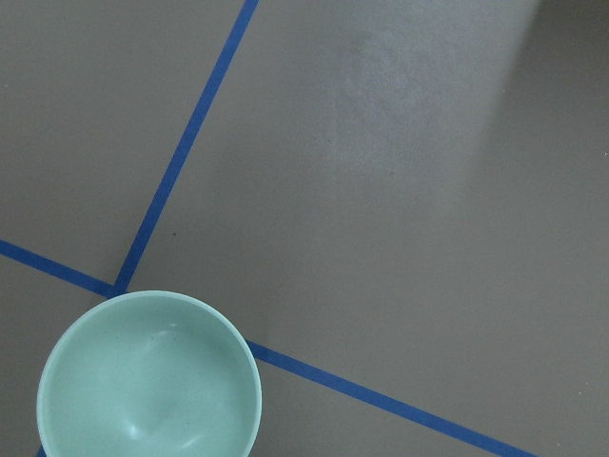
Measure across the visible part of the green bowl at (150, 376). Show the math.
True size ≈ 12.8 cm
Opposite edges: (43, 374), (258, 374)
Apparent size = 258 − 43 = 215 px
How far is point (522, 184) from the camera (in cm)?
35.1
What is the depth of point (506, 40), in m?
0.360
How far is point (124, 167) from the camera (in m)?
0.334
